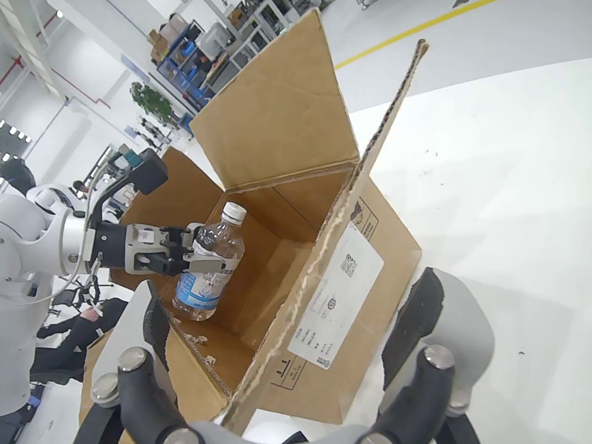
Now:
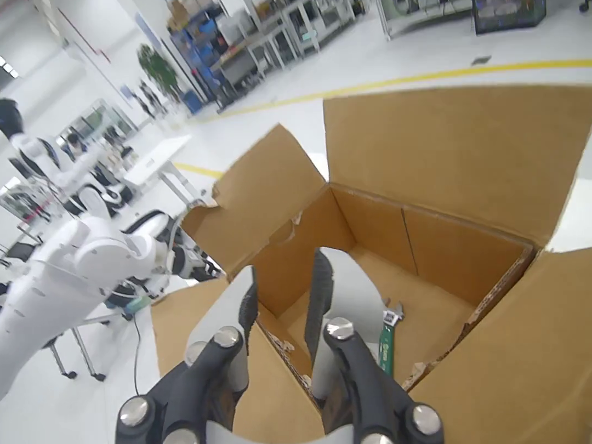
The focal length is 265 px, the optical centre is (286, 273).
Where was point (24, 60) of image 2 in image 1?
[33, 124]
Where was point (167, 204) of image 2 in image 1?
hidden
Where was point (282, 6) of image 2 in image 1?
[253, 8]
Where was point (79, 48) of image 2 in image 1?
[79, 101]
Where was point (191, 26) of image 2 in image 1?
[173, 53]
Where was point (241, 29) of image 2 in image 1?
[219, 42]
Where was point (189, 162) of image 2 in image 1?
hidden
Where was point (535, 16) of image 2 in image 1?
out of view
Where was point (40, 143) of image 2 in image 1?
[53, 192]
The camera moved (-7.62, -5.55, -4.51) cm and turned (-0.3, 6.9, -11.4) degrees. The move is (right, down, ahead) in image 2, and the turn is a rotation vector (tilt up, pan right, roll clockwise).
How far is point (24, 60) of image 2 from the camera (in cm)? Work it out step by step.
Same point in image 1: (33, 124)
Lens distortion: too large to triangulate
Depth: about 502.1 cm
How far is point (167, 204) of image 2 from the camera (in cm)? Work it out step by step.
Same point in image 1: hidden, so can't triangulate
Depth: about 318.7 cm
